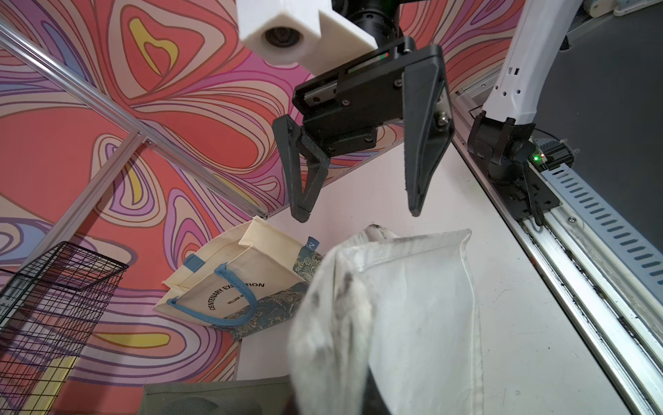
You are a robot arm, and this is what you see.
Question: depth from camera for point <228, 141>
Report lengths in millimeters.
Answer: 730 millimeters

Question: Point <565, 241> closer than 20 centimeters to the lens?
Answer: no

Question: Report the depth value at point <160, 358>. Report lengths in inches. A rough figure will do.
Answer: 21 inches

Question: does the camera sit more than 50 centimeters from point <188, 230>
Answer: yes

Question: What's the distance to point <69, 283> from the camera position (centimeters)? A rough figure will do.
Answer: 44 centimeters

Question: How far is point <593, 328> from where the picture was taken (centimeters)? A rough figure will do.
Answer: 32 centimeters

